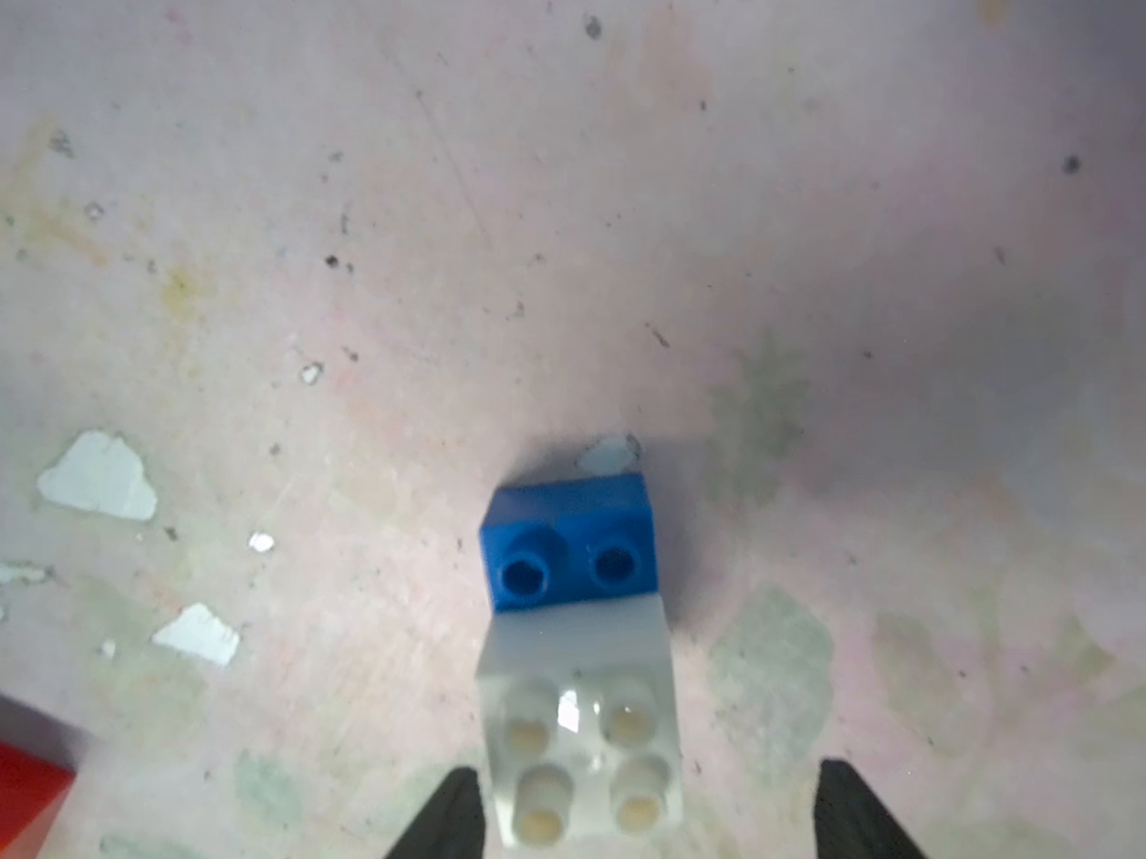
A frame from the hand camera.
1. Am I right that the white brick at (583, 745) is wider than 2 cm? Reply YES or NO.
YES
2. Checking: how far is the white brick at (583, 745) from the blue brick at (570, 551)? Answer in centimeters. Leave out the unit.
3.0
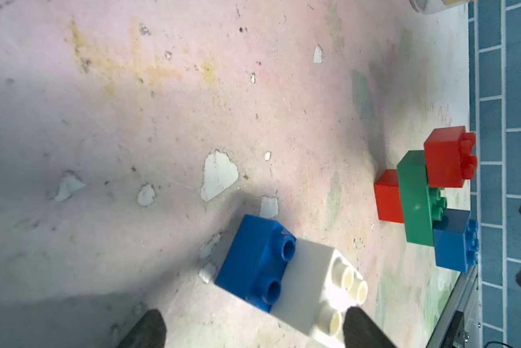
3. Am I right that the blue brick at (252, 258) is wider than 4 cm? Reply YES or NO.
NO
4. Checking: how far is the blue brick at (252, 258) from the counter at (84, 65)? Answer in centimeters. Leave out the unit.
8.5
